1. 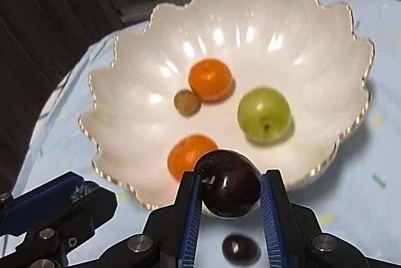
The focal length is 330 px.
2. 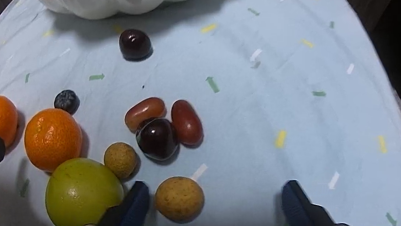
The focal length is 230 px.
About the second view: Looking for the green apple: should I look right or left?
left

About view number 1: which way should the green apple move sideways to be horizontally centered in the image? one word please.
left

